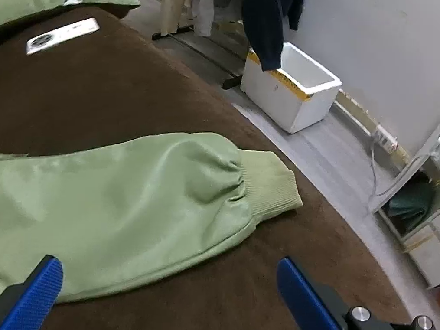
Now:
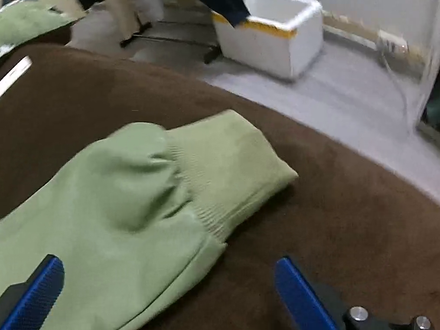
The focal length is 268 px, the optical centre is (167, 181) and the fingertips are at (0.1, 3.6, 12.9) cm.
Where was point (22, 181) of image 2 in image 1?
[86, 130]
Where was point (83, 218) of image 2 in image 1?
[168, 182]
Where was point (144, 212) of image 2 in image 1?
[215, 193]
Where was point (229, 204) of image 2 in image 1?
[266, 206]
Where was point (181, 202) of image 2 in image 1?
[241, 195]
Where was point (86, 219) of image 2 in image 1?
[170, 183]
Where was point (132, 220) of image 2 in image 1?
[205, 195]
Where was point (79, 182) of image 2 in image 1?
[170, 157]
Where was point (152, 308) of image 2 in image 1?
[207, 253]
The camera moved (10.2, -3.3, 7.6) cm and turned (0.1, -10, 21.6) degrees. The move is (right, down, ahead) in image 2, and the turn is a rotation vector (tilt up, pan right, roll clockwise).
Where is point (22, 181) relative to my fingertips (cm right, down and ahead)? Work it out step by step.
In image 1: (86, 130)
Lens distortion: too large to triangulate
Estimated depth ≈ 27.6 cm
Right of the camera ≈ -16.7 cm
Down from the camera ≈ 0.0 cm
From the fingertips = (right, down, depth) − fingertips = (-16.7, 0.0, 27.6) − (0.1, 3.6, 12.9) = (-16.8, -3.6, 14.7) cm
Is that point where the fingertips would close? no
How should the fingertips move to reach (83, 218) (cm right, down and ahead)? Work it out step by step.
In image 1: (168, 182)
Lens distortion: small
With the camera's turn undone = (168, 182) rotated by (-0.1, 10, -21.6) degrees = (215, 173)
Shift in x = 215 − 83 = 132 px
Pixels from centre = 215 − 167 = 48 px
Depth = (focal length × move right − pixels from centre × move ahead) ÷ shift = (268 × 10.2 − 48 × 7.6) ÷ 132 = (2733.6 − 364.8) ÷ 132 = 2368.8 ÷ 132 = 17.9 cm
Right of the camera ≈ -5.8 cm
Down from the camera ≈ 2.6 cm
From the fingertips = (right, down, depth) − fingertips = (-5.8, 2.6, 17.9) − (0.1, 3.6, 12.9) = (-5.9, -1.0, 5.0) cm
Is that point where the fingertips would close? no
